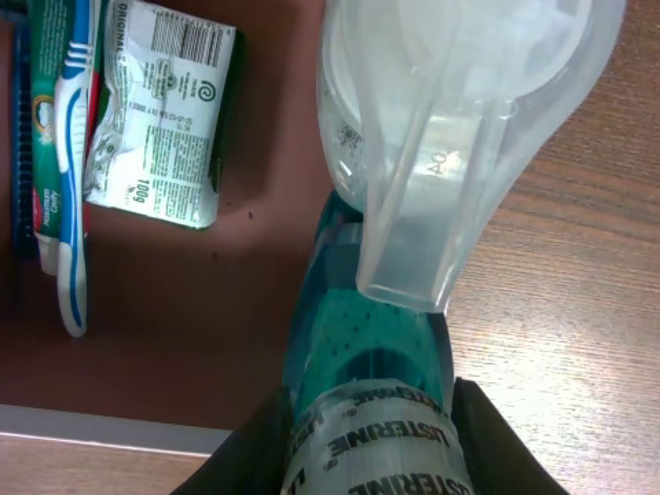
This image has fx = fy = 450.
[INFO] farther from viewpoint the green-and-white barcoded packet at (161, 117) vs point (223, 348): point (223, 348)
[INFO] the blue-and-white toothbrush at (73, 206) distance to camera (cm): 19.5
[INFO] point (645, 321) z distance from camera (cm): 24.3
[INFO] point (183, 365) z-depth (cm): 21.5
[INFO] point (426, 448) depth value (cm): 6.8
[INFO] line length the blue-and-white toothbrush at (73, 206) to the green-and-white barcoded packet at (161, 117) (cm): 5.5
